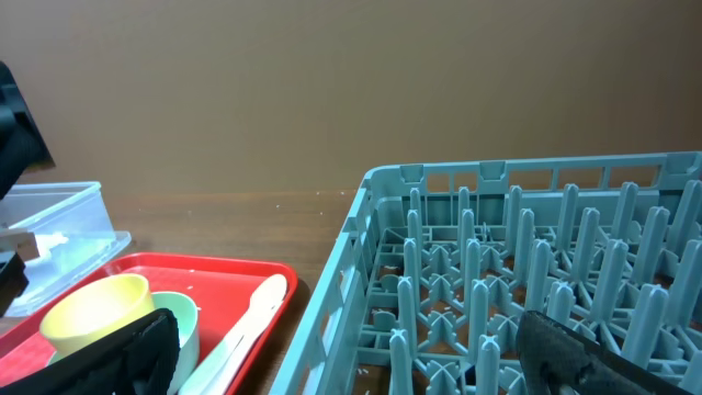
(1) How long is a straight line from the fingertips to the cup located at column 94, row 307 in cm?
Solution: Close to 29.2 cm.
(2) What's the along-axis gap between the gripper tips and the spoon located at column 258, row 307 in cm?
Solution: Estimated 21.7 cm.
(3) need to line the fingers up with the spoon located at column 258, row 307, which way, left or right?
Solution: left
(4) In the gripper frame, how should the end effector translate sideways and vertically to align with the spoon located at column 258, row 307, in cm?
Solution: Move the gripper 9.5 cm left and 18.9 cm down.
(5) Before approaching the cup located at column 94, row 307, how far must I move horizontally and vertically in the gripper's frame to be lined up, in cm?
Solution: The in-plane displacement from the gripper axis to the cup located at column 94, row 307 amounts to 21.0 cm left and 13.4 cm down.
